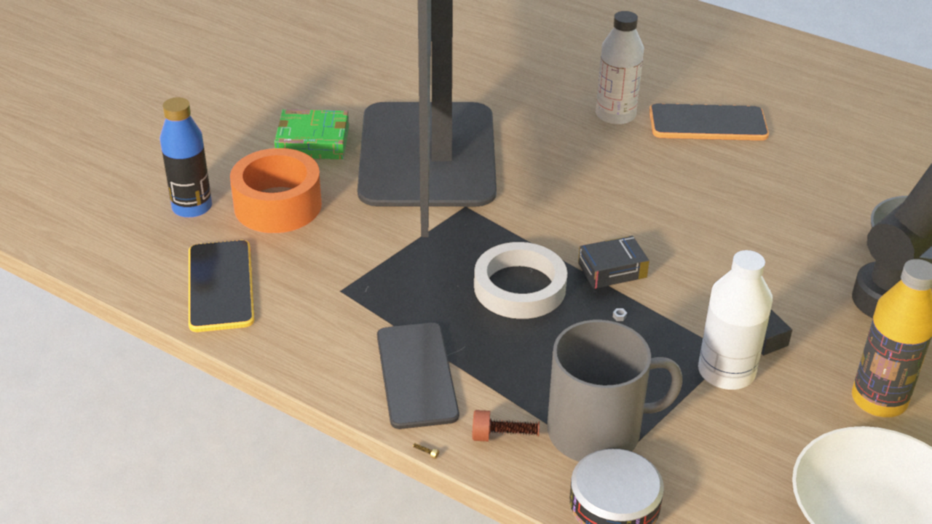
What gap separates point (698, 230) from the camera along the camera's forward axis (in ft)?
4.985

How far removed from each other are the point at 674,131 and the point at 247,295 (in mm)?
607

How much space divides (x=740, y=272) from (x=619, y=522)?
0.896ft

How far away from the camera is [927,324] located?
47.84 inches

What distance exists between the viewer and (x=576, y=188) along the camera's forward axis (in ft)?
5.181

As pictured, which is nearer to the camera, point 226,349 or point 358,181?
point 226,349

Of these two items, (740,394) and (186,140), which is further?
(186,140)

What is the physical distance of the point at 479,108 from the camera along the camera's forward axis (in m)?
1.696

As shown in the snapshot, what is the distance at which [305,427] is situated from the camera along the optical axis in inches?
88.57

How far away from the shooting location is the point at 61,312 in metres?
2.470

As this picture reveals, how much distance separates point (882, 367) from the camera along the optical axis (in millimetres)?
1255

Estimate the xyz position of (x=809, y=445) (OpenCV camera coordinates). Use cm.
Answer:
(32.6, 17.4, 121.6)

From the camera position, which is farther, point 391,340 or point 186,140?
point 186,140

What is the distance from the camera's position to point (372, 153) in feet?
5.296

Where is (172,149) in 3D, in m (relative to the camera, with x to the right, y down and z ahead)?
(-0.336, -0.129, 1.463)

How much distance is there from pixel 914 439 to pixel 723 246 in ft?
1.168

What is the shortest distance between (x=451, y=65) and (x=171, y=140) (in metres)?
0.336
